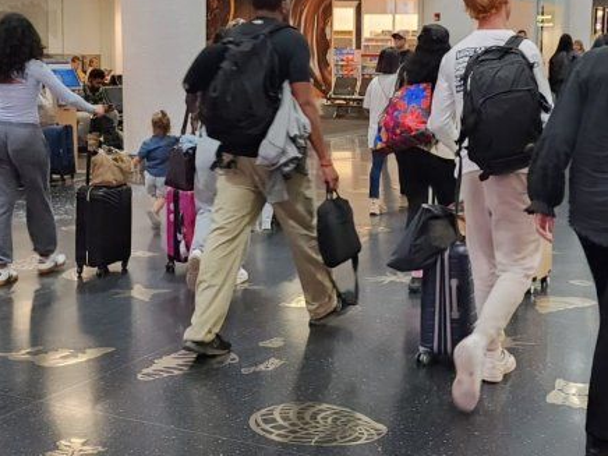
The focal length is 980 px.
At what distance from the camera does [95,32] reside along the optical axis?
990 inches

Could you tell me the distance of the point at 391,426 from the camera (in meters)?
4.13

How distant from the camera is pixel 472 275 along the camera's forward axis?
4.69 meters

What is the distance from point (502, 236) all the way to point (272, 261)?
3295 mm

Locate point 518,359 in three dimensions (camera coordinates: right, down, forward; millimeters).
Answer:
(1089, 664, 5001)

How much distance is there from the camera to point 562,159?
11.8ft

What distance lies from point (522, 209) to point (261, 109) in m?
1.36

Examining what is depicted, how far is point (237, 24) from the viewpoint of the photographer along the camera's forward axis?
5.21 metres

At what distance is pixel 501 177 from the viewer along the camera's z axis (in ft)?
13.8

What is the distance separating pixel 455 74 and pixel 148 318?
2.42m

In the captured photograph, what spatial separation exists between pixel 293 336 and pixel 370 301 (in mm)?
861

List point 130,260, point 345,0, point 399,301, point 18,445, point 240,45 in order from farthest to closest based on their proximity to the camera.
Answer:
1. point 345,0
2. point 130,260
3. point 399,301
4. point 240,45
5. point 18,445

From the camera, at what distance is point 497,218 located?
4261 millimetres

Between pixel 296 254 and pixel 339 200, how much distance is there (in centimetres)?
43

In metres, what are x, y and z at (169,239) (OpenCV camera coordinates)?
(-0.93, 0.07, 6.87)

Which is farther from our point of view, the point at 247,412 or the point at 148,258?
the point at 148,258

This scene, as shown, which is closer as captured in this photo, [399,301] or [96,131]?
[399,301]

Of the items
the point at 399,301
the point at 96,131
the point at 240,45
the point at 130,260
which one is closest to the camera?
the point at 240,45

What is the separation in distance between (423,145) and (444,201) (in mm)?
576

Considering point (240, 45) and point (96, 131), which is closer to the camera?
point (240, 45)

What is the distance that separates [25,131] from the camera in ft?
21.1

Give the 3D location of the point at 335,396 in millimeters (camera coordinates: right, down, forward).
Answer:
(144, 758, 4485)

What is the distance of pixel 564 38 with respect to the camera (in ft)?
44.1
